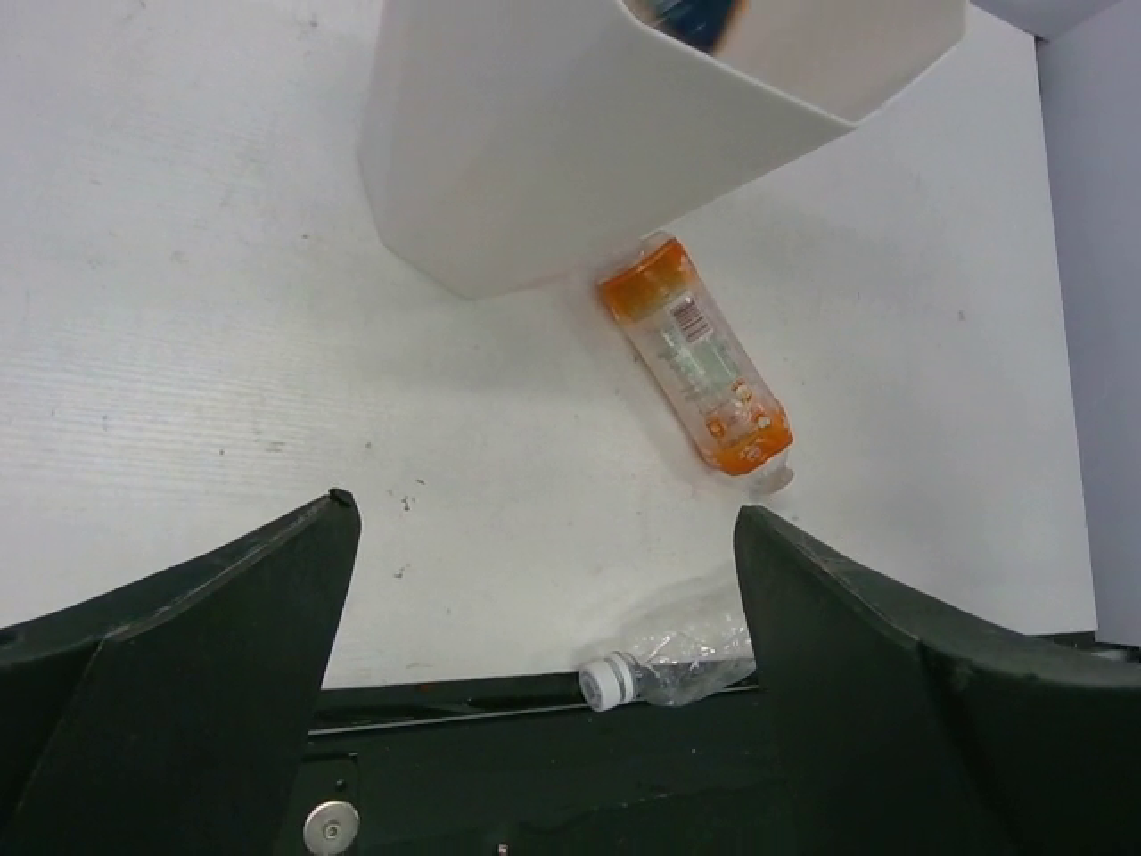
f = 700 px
Query: Ignoring how they appear in the image, which is smaller: the orange bottle or the white cap at (x=608, y=687)?
Result: The white cap
Query: The direction from the orange bottle to the white cap at (x=608, y=687) in the image: down or up?
Result: Down
